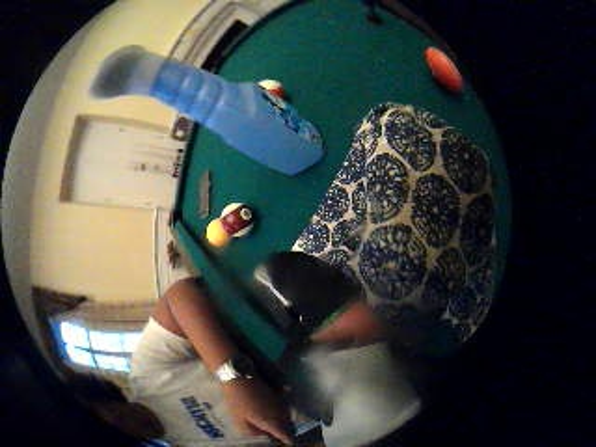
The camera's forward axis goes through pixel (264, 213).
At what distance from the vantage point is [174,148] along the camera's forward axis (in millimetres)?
2161

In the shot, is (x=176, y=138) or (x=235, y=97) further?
(x=176, y=138)

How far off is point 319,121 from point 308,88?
0.08m

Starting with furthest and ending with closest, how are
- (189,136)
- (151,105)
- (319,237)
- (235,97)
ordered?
1. (151,105)
2. (189,136)
3. (319,237)
4. (235,97)

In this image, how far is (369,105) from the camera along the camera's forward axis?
0.12m

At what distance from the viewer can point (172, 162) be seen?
7.209 ft

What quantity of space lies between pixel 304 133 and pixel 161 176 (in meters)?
2.74

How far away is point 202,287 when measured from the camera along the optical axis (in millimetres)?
316

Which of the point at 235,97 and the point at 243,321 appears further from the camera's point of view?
the point at 243,321

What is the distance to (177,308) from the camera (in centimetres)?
25.2

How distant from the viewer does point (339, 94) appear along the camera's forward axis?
0.470ft

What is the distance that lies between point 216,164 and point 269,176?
25.1 centimetres

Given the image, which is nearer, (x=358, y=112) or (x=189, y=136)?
(x=358, y=112)

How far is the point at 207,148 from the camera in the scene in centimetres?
51.4

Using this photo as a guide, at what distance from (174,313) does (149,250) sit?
7.744ft

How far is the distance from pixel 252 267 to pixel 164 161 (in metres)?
2.73

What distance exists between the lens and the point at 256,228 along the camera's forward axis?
253 mm

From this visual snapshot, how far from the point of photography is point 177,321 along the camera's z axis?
0.24 meters

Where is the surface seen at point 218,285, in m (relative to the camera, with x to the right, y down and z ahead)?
(-0.091, 0.146, 0.263)

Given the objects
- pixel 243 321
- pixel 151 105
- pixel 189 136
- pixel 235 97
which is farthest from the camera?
pixel 151 105

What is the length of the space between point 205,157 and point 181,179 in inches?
12.31

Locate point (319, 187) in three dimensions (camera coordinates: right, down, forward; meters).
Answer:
(0.067, -0.032, 0.168)

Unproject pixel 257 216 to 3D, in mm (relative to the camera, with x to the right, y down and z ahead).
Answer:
(-11, 6, 250)
